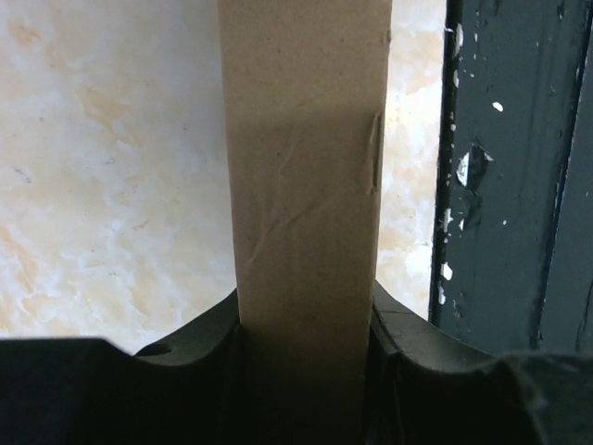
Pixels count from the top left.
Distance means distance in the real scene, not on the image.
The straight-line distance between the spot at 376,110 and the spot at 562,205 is 8in.
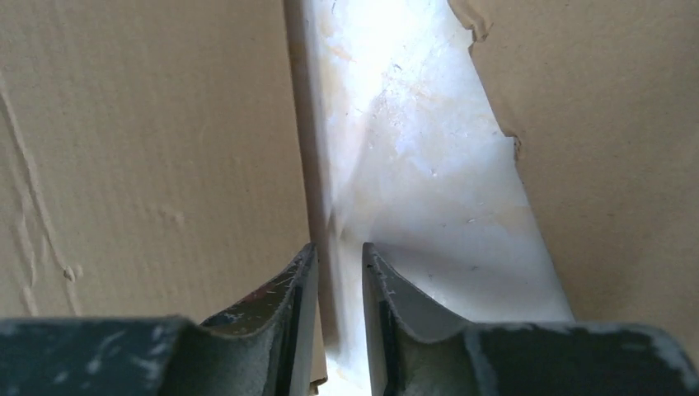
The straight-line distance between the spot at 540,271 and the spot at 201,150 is 5in.
